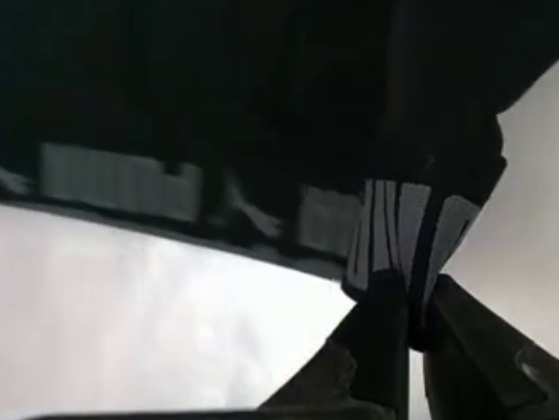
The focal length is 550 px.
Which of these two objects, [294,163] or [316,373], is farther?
[294,163]

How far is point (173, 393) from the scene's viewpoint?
0.267 m

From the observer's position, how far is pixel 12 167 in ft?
0.913

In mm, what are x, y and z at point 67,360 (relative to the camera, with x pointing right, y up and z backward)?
(-100, -72, -279)

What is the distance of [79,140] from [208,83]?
68 millimetres

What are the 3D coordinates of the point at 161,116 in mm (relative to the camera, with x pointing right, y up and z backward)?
(-51, 42, -255)

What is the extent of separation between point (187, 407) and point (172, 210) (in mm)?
93

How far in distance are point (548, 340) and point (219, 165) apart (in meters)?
0.162

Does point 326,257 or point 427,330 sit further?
point 326,257

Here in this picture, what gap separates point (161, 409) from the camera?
10.55 inches

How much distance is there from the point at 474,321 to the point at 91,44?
234mm

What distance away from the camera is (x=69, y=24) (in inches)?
10.40

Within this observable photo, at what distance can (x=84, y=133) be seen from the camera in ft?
0.872

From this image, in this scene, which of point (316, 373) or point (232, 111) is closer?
point (316, 373)

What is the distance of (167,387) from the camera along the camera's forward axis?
0.877 feet

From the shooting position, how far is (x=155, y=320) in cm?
26.7

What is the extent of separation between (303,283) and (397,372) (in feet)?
0.597

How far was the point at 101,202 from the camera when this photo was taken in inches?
10.54

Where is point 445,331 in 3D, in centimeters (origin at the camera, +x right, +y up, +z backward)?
(2.5, -1.8, -7.8)

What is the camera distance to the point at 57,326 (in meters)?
0.280

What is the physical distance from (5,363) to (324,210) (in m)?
0.177
